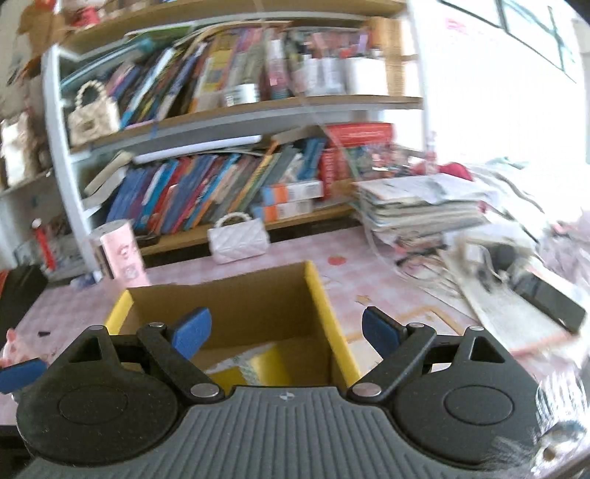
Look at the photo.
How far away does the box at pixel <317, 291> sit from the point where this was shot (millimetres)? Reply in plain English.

The box at pixel <317, 291> lies at roughly 272 millimetres from the camera.

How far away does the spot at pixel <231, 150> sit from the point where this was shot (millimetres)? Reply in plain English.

The spot at pixel <231, 150> lies at roughly 636 millimetres from the camera.

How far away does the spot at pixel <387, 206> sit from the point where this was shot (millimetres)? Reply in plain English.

The spot at pixel <387, 206> lies at roughly 496 millimetres from the camera.

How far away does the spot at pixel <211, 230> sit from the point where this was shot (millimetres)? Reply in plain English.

The spot at pixel <211, 230> lies at roughly 598 millimetres from the camera.

